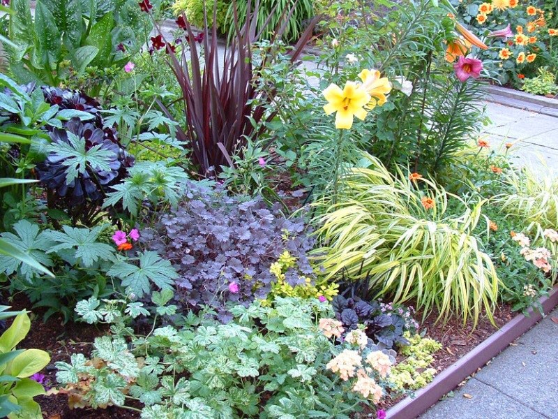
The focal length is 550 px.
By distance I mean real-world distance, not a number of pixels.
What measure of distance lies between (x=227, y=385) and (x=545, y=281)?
2.01m

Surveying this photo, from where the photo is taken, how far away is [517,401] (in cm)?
252

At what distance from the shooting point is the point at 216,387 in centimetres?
183

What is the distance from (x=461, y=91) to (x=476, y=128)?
1.00 ft

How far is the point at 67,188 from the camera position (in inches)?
86.4

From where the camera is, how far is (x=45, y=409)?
198 centimetres

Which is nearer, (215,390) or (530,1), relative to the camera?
(215,390)

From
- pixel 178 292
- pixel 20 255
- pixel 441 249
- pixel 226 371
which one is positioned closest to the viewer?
pixel 20 255

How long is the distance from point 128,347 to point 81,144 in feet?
2.77

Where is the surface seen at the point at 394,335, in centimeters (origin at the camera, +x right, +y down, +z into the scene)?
(54, 59, 255)

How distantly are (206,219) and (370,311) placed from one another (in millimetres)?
879

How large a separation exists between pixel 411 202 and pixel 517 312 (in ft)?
2.78

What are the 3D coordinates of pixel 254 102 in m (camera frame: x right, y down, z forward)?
(-0.15, -0.68, 3.46)

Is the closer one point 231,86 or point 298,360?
point 298,360

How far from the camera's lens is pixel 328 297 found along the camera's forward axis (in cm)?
251

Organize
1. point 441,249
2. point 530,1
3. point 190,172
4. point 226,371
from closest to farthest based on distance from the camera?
point 226,371, point 441,249, point 190,172, point 530,1

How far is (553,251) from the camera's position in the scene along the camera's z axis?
323 cm

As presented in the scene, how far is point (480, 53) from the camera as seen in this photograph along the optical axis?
3.69 metres

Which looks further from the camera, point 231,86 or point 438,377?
point 231,86

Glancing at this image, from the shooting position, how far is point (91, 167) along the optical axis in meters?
2.22

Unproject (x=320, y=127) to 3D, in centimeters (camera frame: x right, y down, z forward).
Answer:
(23, -46, 308)

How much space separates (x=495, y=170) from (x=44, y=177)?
2.93 meters

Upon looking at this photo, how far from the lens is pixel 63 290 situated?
7.41ft
